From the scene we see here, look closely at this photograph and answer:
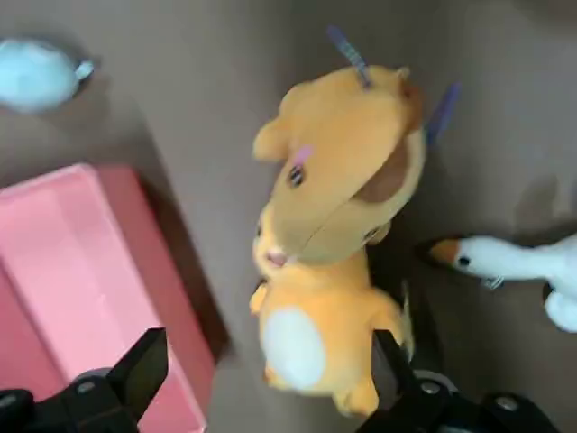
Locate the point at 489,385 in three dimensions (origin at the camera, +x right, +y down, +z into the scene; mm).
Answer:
(282, 231, 489)

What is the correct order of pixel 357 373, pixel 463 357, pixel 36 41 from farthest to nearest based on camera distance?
pixel 463 357 → pixel 36 41 → pixel 357 373

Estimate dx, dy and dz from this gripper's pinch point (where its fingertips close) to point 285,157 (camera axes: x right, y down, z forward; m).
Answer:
(0.004, -0.109, 0.164)

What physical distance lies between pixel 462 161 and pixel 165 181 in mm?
359

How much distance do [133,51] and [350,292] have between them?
0.356m

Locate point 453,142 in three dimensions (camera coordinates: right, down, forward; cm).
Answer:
(19.2, -9.3, 40.9)

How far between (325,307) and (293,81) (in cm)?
25.0

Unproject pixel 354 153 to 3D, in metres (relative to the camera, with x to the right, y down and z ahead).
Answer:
(0.044, -0.046, 0.235)

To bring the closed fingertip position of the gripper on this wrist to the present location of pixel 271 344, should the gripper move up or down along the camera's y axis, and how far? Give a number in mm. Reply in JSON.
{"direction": "down", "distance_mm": 79}

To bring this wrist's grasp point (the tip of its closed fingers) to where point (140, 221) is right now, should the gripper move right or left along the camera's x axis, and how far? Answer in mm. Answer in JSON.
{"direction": "left", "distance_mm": 161}

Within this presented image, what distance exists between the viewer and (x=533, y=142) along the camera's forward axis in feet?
1.340

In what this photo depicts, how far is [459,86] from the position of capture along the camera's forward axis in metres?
0.394

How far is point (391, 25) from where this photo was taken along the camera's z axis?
38.0cm

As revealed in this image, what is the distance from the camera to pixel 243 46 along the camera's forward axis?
1.273 feet

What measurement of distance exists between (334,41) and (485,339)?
1.410 feet

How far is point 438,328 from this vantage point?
0.469 metres

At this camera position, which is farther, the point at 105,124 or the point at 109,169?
the point at 105,124

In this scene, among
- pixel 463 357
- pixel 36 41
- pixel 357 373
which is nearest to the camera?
pixel 357 373

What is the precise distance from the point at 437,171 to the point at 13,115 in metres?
0.508

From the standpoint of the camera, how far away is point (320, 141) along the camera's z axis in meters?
0.254

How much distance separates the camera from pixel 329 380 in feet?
1.139

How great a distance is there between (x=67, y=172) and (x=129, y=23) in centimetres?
18.7

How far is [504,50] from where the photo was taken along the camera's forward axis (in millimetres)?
385

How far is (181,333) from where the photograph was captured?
407mm

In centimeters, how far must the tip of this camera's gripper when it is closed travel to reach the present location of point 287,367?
22.5

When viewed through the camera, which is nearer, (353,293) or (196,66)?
(353,293)

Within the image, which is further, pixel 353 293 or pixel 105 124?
pixel 105 124
